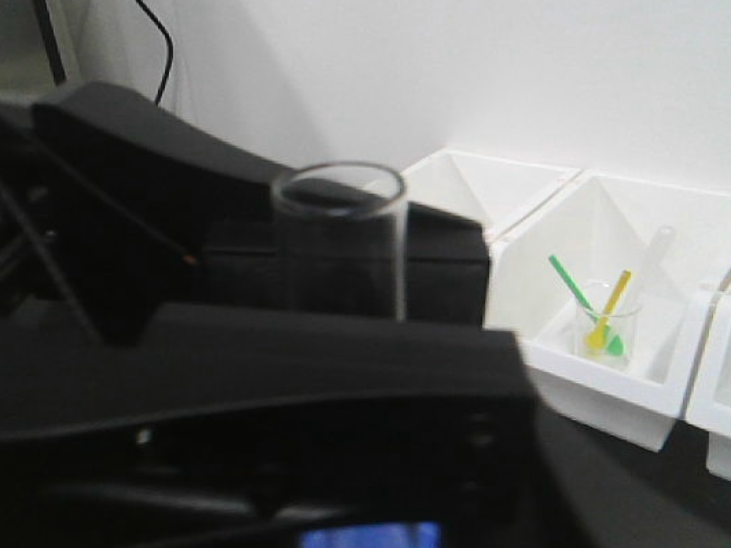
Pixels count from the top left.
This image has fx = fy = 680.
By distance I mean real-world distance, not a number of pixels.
Distance of point (730, 33) relative to point (555, 84)? Tell me briefly. Answer: 151mm or so.
Distance of point (223, 216) relative to point (462, 117)? Tell me briefly. Answer: 634mm or so.
Distance of point (169, 448) relative to point (520, 110)? Tell me briefly. Answer: 647mm or so.
Roughly how much farther back than point (169, 448) is point (555, 84)? Tell me briefly. Answer: By about 561mm.
Is point (462, 117) nearer the camera than point (730, 33), or is it the reverse? Tell me briefly. Answer: Point (730, 33), it seems.
Please tell me the depth of point (520, 110) as seen from the camera. Tell me briefly. Answer: Approximately 666mm.
